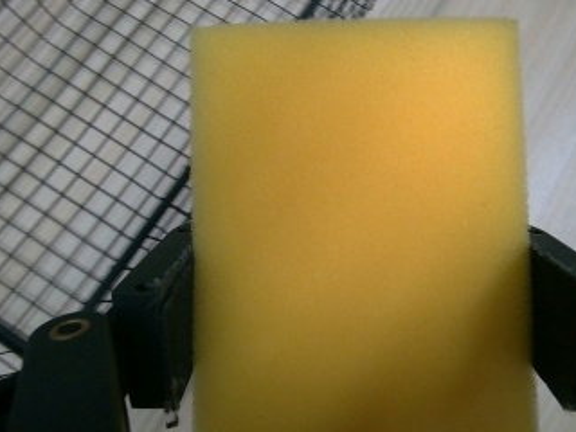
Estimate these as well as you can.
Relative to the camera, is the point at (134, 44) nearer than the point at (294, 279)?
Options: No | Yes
No

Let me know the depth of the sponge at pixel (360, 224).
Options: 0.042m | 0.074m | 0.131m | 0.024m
0.074m

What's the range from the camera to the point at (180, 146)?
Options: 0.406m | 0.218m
0.218m

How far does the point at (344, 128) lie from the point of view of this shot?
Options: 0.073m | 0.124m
0.073m

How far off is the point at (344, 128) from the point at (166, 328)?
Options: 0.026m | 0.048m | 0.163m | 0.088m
0.048m

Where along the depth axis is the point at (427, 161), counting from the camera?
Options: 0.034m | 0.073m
0.073m

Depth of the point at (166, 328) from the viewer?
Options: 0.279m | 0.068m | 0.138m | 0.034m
0.068m

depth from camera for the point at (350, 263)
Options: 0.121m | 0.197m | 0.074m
0.074m

